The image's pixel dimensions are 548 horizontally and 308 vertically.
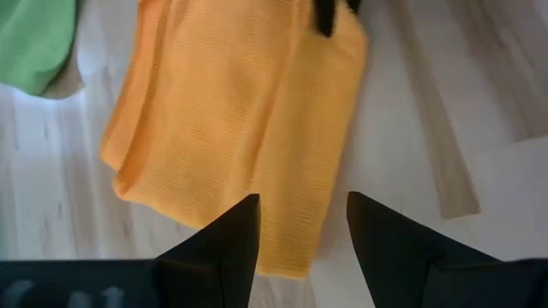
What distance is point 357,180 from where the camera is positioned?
0.145 m

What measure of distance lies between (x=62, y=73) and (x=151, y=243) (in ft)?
0.627

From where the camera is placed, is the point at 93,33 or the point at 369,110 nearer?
the point at 369,110

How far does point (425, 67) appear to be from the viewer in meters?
0.133

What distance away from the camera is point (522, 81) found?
0.388 ft

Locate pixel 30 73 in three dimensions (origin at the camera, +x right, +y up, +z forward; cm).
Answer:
(-24.6, 8.4, 27.4)

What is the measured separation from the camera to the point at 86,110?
0.798 feet

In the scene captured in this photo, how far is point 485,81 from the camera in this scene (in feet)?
0.405

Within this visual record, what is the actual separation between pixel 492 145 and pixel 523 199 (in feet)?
0.085

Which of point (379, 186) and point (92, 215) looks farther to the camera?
point (92, 215)

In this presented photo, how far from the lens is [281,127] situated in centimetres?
14.4

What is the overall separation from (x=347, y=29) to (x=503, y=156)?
0.094m

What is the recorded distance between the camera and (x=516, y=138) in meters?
0.118

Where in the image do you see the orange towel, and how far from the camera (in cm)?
(232, 128), 16.3 cm

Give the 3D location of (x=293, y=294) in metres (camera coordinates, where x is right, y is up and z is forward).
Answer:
(0.010, -0.078, 0.157)

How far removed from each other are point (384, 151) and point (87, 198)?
0.242 meters

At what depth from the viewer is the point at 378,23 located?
0.143m

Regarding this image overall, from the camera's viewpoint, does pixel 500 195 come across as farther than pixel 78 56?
No
